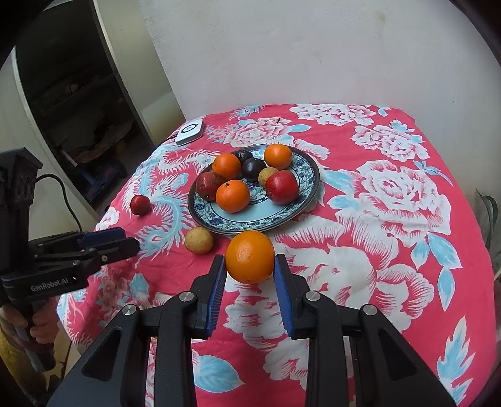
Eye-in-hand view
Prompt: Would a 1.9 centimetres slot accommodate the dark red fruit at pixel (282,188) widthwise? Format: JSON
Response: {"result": false}

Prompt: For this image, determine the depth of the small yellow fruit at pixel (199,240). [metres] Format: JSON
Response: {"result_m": 0.163}

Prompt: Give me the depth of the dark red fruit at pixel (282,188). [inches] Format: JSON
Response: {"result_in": 6.6}

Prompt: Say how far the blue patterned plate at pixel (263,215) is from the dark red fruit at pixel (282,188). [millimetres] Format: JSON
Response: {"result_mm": 33}

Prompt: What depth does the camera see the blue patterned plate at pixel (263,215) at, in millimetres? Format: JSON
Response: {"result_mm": 184}

